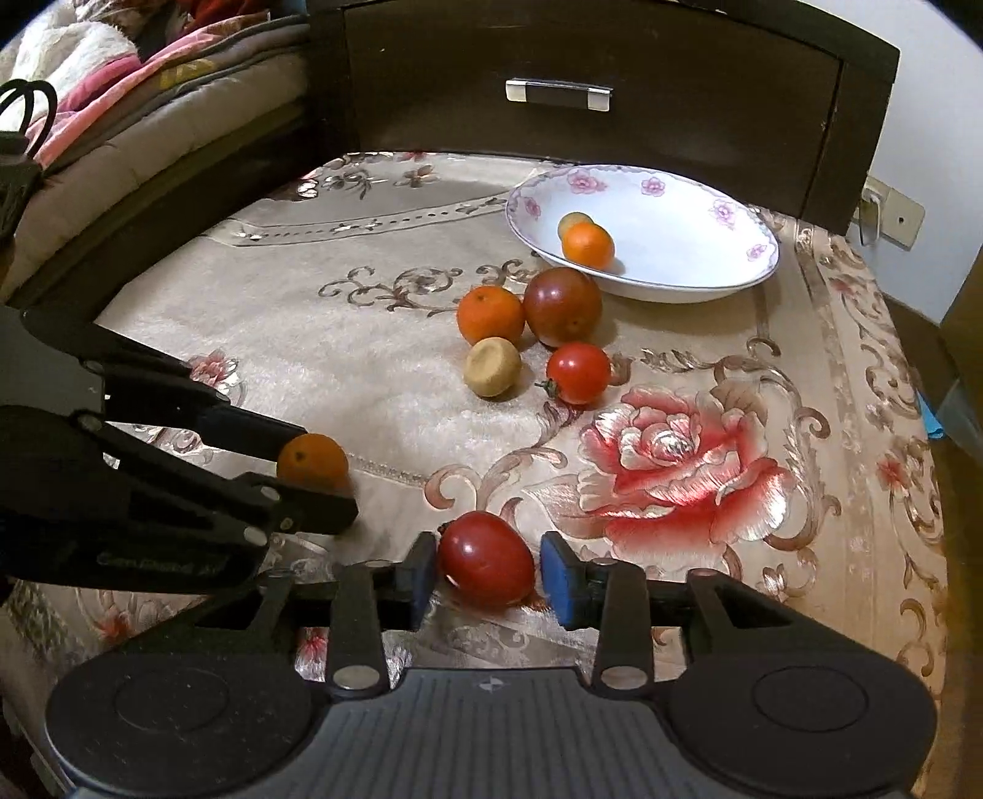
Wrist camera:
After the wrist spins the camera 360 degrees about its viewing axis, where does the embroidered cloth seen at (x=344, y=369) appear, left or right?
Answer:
left
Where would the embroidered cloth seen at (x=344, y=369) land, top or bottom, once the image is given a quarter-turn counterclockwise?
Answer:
bottom
